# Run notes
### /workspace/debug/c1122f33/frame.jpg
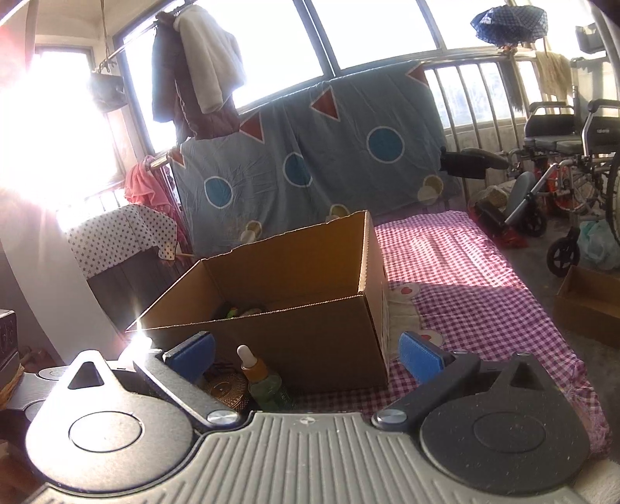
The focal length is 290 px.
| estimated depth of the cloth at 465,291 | 31.8cm |
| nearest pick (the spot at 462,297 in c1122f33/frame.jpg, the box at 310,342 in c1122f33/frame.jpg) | the box at 310,342 in c1122f33/frame.jpg |
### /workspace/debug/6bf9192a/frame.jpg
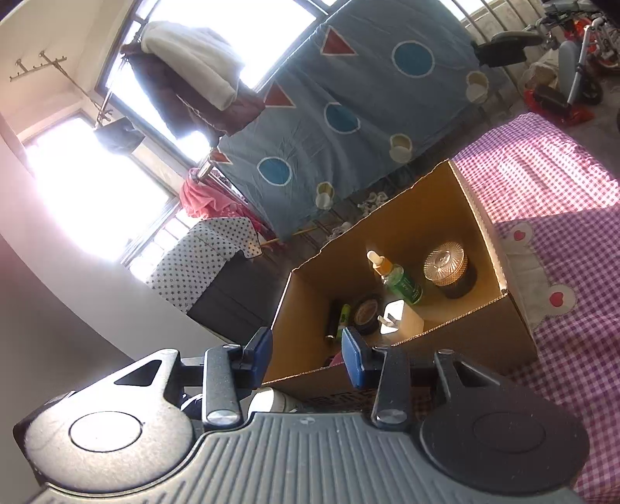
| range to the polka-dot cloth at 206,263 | 121.7cm |
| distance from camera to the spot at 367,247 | 38.9cm |
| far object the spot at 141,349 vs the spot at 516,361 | the spot at 141,349 |
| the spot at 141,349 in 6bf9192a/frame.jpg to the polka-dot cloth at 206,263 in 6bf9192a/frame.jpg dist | 49.4cm |
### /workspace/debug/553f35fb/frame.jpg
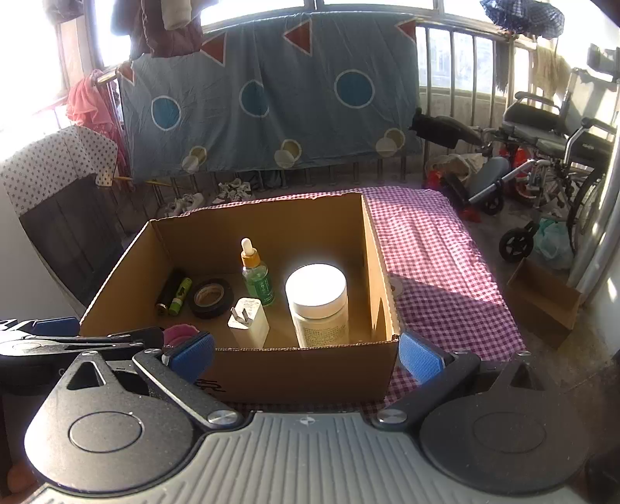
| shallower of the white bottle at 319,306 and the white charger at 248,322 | the white bottle |
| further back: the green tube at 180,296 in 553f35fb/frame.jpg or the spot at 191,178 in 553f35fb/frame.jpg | the spot at 191,178 in 553f35fb/frame.jpg |
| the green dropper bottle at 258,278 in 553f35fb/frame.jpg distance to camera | 32.2cm |
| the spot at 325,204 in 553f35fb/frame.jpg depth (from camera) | 33.0cm |
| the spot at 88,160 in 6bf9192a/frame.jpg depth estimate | 155.4cm |
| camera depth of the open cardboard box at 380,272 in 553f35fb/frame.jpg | 22.7cm |
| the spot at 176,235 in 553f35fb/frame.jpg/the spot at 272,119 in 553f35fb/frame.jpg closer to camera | the spot at 176,235 in 553f35fb/frame.jpg |
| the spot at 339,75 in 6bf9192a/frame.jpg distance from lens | 119.7cm |
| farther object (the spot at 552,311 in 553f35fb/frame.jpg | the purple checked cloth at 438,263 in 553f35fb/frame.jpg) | the spot at 552,311 in 553f35fb/frame.jpg |
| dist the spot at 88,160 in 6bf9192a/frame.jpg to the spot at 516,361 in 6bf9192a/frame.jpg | 238.1cm |
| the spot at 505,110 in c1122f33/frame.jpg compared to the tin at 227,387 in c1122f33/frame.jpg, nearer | the tin at 227,387 in c1122f33/frame.jpg |
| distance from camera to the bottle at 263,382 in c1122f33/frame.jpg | 22.4cm |
